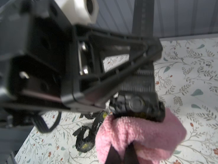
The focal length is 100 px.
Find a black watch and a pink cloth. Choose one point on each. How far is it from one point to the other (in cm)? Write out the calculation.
Black watch: at (137, 105), depth ≈ 8.6 cm
Pink cloth: at (139, 134), depth ≈ 7.5 cm
Offset across the image ≈ 1.8 cm
Depth offset = 8.6 - 7.5 = 1.1 cm
Total distance = sqrt(offset across the image^2 + depth offset^2) = sqrt(1.8^2 + 1.1^2) = 2.1 cm
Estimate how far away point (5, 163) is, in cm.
51.7
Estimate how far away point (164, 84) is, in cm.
34.6
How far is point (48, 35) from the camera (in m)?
0.070
